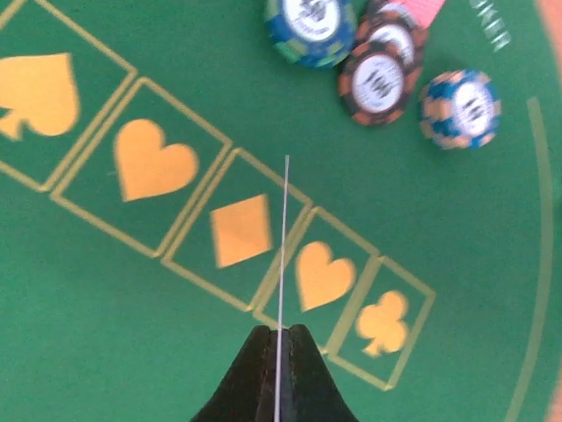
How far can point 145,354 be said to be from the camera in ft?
0.497

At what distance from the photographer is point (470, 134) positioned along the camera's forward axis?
0.673ft

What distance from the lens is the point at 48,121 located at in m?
0.137

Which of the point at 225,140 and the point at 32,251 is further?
the point at 225,140

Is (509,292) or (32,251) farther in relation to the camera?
(509,292)

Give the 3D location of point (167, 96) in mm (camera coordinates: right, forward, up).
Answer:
(-44, 155, 45)

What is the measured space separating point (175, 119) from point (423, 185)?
132 mm

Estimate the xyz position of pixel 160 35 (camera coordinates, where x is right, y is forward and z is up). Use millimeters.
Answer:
(-47, 153, 68)

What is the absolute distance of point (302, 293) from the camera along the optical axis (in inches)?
7.15

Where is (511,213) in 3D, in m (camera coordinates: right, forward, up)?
(0.142, 0.246, -0.002)

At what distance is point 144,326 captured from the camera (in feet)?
0.496

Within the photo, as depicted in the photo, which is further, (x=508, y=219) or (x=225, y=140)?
(x=508, y=219)

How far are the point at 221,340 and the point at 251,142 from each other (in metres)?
0.084

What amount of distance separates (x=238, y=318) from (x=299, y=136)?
0.084 metres

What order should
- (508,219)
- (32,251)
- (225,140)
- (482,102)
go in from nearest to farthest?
(32,251)
(225,140)
(482,102)
(508,219)

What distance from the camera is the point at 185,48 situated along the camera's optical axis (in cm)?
15.8

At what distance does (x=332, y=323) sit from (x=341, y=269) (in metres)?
0.026

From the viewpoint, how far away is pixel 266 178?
0.569 feet

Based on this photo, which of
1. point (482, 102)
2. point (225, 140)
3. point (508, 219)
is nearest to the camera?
point (225, 140)

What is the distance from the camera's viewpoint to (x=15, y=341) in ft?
0.437

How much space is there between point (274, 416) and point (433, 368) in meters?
0.181

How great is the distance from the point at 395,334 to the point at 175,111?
0.152 meters

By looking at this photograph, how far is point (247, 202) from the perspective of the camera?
0.557 ft
